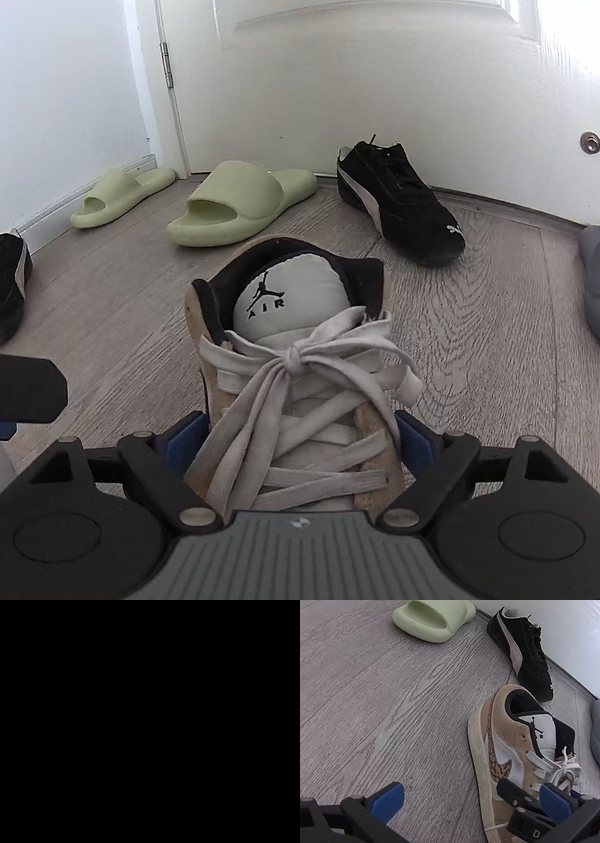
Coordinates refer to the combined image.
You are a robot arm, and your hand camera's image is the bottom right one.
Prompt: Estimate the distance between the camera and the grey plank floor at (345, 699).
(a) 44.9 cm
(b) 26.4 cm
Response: b

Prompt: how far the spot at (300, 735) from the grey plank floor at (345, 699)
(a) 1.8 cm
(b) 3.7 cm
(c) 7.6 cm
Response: c

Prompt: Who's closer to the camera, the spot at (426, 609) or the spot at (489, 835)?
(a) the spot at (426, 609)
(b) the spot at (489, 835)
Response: b

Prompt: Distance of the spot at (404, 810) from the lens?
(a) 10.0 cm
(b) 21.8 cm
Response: b

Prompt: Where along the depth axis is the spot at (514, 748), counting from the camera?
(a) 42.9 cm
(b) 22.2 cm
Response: b

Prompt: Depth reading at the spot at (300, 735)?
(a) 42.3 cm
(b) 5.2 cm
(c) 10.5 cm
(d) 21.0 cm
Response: d

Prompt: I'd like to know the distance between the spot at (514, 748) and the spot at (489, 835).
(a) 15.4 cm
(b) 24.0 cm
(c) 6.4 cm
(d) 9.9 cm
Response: d

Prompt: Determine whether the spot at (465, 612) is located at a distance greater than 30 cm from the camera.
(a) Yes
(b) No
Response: a

